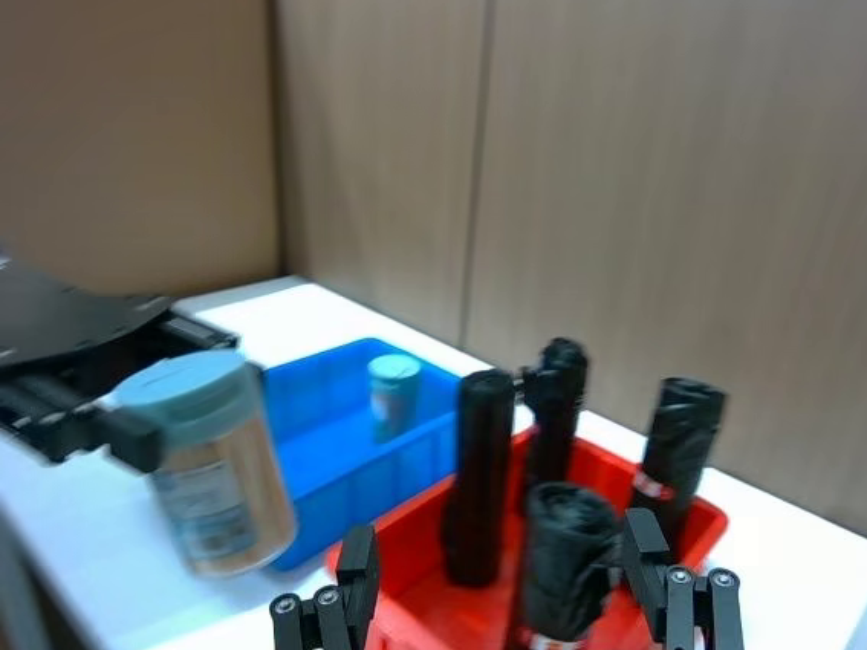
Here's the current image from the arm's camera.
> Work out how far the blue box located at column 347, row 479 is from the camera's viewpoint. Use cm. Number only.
45.0
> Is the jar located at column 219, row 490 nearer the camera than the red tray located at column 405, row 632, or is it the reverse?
jar
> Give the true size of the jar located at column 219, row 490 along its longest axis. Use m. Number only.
0.090
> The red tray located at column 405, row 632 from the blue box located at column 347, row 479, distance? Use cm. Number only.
14.7
